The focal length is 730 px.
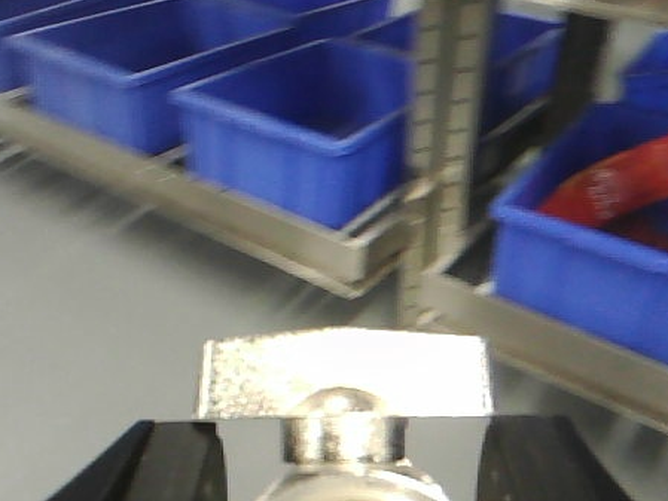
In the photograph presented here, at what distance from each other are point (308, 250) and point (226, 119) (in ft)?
0.860

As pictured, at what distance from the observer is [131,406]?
1.300 metres

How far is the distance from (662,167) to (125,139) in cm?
98.7

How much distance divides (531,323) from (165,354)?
0.690m

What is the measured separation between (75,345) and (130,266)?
0.252 meters

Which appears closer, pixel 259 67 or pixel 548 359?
pixel 548 359

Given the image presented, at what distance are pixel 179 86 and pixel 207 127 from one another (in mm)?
181

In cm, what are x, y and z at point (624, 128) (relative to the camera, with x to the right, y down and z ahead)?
(56.7, -23.9, 144.6)

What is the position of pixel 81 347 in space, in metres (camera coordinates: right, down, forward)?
(-0.489, 0.187, 1.433)

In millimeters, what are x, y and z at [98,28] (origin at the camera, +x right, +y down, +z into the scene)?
(-528, -499, 1673)

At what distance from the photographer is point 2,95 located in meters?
1.568

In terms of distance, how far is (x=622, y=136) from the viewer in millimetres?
1443

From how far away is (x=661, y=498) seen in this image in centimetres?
114.0

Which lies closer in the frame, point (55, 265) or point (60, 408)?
point (60, 408)

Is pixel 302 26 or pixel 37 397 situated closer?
pixel 37 397

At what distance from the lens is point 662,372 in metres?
1.018

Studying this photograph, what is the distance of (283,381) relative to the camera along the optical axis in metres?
0.133

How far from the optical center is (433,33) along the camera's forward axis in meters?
1.036

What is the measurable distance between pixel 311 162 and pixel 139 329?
0.528 metres

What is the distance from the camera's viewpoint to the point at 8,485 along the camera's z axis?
1189mm

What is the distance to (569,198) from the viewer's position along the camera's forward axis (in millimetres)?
1272
